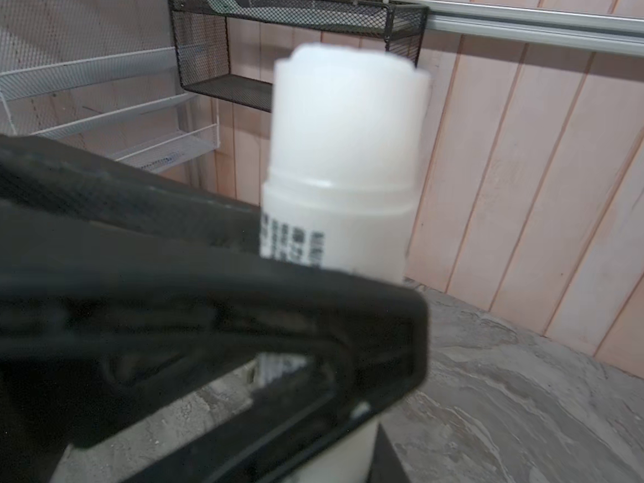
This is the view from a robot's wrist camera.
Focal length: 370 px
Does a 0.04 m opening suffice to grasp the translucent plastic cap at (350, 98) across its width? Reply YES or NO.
YES
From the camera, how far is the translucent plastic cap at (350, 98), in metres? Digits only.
0.050
